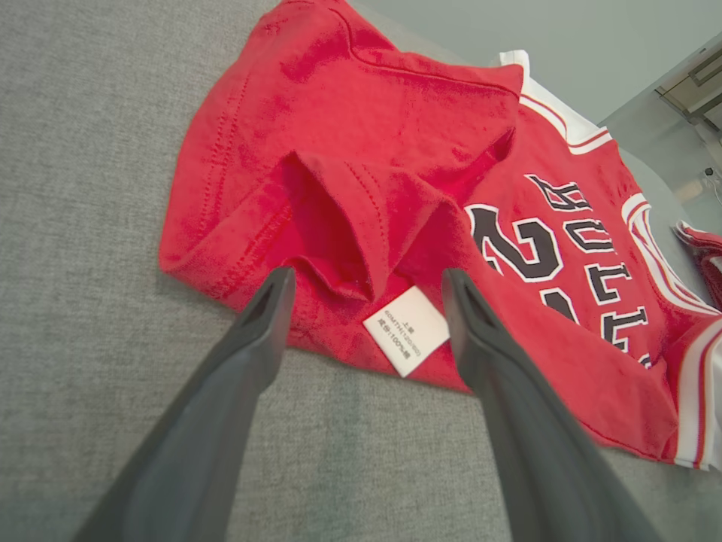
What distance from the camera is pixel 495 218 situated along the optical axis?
194 mm

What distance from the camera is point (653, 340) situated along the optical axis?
9.43 inches

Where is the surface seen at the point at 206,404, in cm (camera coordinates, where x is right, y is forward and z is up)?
(-2.7, 6.5, -2.4)

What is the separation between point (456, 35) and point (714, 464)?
640 mm

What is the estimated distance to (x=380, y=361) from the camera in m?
0.132

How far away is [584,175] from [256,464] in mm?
312

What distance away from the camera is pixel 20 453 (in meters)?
0.078

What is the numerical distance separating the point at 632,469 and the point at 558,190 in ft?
0.556

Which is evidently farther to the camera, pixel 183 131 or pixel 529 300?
pixel 529 300

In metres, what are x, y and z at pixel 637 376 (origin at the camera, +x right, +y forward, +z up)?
(0.143, 0.190, -0.054)

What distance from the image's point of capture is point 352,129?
17.4 centimetres

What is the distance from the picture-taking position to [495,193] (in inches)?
7.79

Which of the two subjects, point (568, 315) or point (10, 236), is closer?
point (10, 236)

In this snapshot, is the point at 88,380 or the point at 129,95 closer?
the point at 88,380

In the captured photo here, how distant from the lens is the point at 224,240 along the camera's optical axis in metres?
0.110

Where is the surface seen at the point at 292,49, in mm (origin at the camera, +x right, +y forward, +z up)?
(-30, 157, 97)

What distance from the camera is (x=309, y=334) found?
0.402 ft

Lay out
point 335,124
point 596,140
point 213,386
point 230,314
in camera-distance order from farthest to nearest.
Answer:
point 596,140 → point 335,124 → point 230,314 → point 213,386

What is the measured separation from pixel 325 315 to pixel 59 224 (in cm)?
8.0

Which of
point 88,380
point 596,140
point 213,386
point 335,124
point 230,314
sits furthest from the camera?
point 596,140

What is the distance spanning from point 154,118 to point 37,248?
57 mm

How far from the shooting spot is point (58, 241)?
9.4 cm

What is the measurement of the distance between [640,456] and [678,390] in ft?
0.158
